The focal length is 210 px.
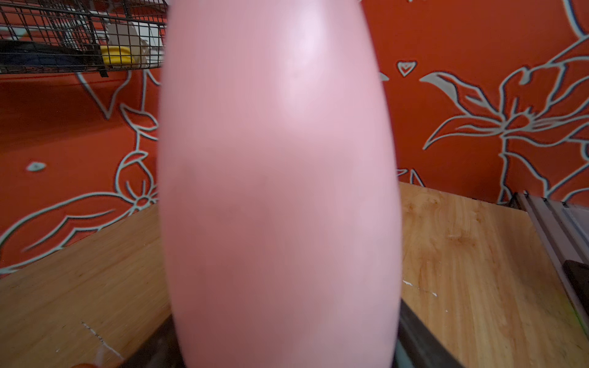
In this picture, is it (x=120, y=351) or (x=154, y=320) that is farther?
(x=154, y=320)

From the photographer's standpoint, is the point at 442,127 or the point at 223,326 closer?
the point at 223,326

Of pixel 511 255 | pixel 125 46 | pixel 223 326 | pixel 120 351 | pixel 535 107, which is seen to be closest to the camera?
pixel 223 326

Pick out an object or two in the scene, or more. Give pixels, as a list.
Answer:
- pink bottle (280, 175)

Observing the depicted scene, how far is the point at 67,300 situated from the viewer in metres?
0.278

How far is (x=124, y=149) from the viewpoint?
1.422 ft

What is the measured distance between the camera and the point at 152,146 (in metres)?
0.483

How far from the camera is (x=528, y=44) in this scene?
38.8 cm

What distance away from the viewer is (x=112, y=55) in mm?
288

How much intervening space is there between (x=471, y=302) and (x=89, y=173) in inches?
25.27

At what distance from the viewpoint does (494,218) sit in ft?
1.333

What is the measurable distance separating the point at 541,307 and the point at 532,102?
1.223 ft

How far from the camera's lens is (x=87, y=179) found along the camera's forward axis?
0.379 meters

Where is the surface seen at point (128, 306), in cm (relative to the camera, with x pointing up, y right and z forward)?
(-15.8, -22.2, 27.0)

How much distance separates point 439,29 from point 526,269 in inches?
17.85

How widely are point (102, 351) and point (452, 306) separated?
0.416 metres

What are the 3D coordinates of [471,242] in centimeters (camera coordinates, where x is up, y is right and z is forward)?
(-10.4, 29.8, 35.3)

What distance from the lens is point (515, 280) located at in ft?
0.961
